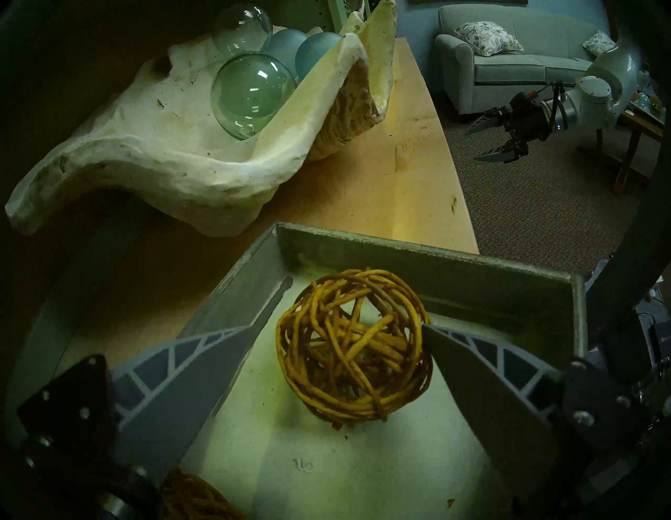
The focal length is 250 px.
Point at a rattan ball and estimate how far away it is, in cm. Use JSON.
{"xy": [352, 370], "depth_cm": 9.5}
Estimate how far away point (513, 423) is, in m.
0.056
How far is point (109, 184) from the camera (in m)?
0.128
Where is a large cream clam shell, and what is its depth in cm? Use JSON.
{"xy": [164, 130], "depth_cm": 26.9}
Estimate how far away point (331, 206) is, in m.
0.282
